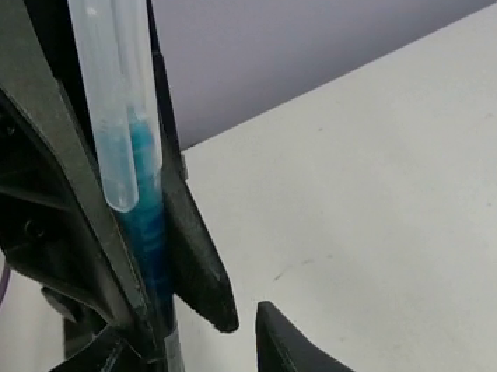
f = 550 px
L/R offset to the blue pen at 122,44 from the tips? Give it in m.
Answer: left by 0.017 m
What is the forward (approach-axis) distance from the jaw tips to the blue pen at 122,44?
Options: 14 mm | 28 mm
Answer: 28 mm
